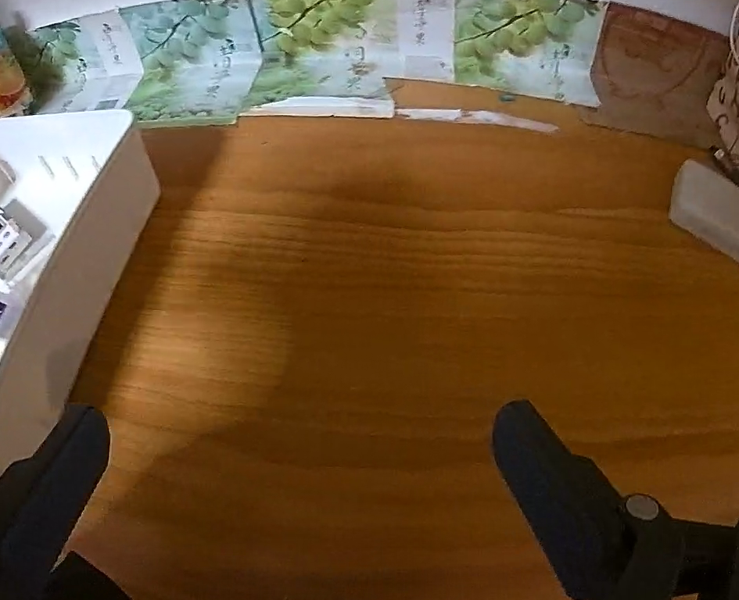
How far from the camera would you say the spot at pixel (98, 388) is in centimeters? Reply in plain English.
The range from the camera to the spot at pixel (98, 388) is 30.4 cm.
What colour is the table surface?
The table surface is a warm orange-brown.
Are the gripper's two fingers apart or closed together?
Apart, with the gripper open
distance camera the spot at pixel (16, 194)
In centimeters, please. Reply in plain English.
Looking through the camera, the spot at pixel (16, 194) is about 40.5 cm away.
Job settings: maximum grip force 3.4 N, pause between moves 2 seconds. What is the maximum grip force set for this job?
The maximum grip force is 3.4 N.
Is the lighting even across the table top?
No, parts of the table are in shadow while other patches are brighter.
